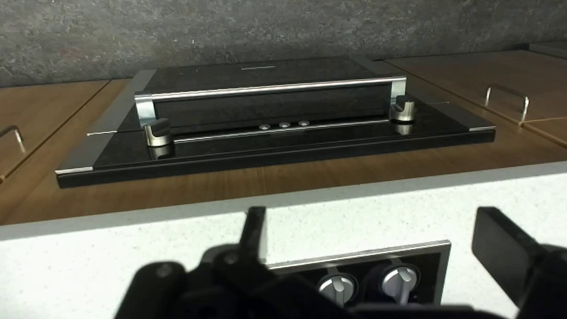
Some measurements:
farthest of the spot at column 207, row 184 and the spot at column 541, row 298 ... spot at column 207, row 184
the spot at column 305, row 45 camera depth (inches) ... 44.8
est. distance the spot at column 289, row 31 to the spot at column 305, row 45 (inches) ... 2.4
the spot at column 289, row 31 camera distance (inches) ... 44.0
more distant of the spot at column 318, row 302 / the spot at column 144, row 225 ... spot at column 144, row 225
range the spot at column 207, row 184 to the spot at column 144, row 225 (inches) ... 4.6
